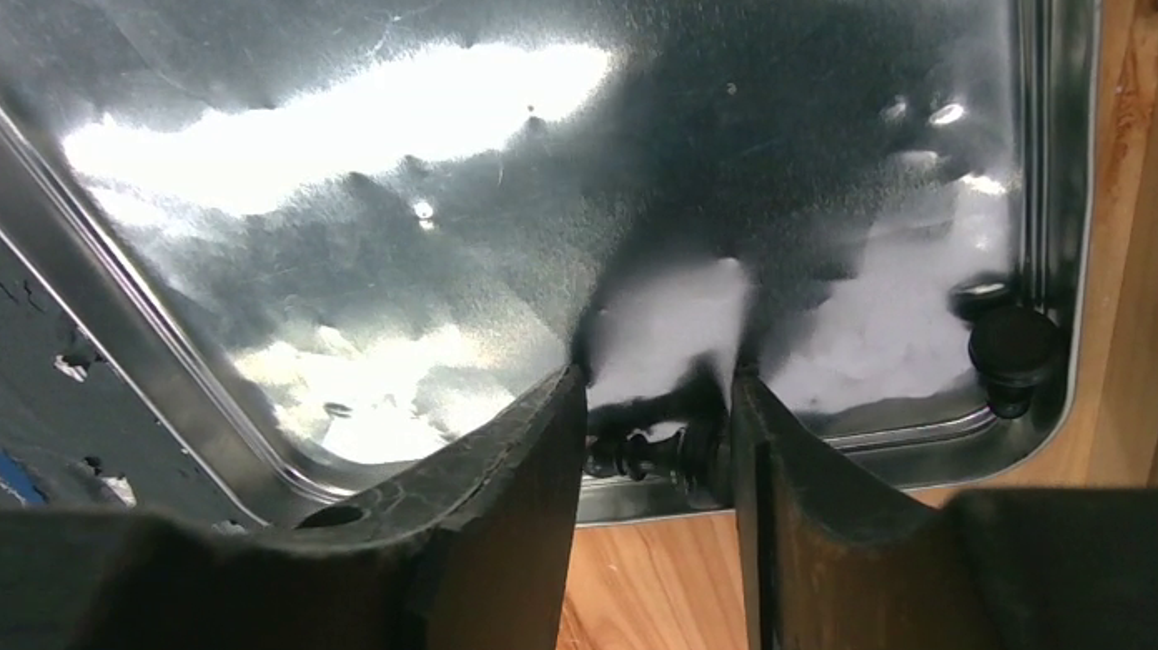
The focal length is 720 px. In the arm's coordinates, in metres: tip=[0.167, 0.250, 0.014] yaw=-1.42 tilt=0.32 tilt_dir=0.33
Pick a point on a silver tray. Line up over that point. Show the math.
Silver tray: at (413, 145)
Going straight down, the gripper lands at: (655, 384)
Offset right in the image ~ -0.040 m
Offset up in the image ~ 0.053 m
Image right, in the arm's axes = (cos(yaw), sin(yaw)) = (cos(-1.42), sin(-1.42)) = (0.150, -0.989)
Image up, in the arm's axes = (-sin(yaw), cos(yaw)) = (0.989, 0.150)
Move = offset right * image right + offset up * image up = -0.040 * (0.150, -0.989) + 0.053 * (0.989, 0.150) = (0.046, 0.048) m
New position = tip + move = (0.167, 0.250) + (0.046, 0.048) = (0.213, 0.298) m
Distance to move = sqrt(0.046**2 + 0.048**2) = 0.066 m
Lined up before moving (within 0.02 m)? 0.066 >= 0.02, so no
